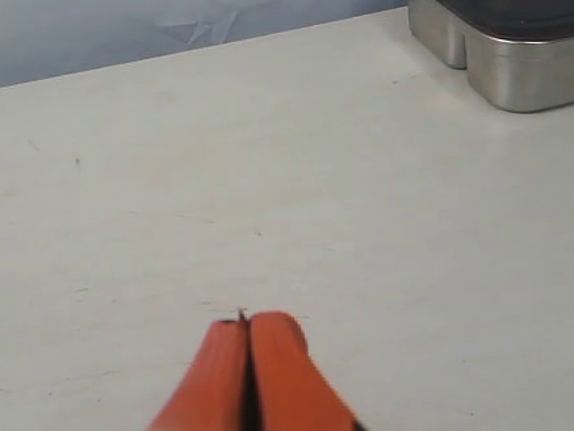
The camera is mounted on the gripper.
(1) Could you estimate how far point (x=141, y=272) is from the camera (mm)? No need to be exact.
Solution: 407 millimeters
(2) How far is point (x=439, y=263) from where the picture was taken (mm)? No need to be exact.
Solution: 388 millimeters
(3) distance camera point (x=420, y=8)
[mm] No need to be exact.
Solution: 587 millimeters
(4) Please tell me the depth of point (x=71, y=383) as seen from the camera. [mm] No need to be exact.
Solution: 345 millimeters
(5) I want the depth gap: how far behind point (x=439, y=375) is point (x=176, y=293) (mm)? No need to be exact.
Solution: 61 millimeters
(6) What's the depth to point (x=248, y=283) (mm)? No need to be exact.
Solution: 390 millimeters
(7) What is the distance between point (x=439, y=263) and point (x=248, y=283), measured point to point (mm)? No need to be exact.
Solution: 113 millimeters
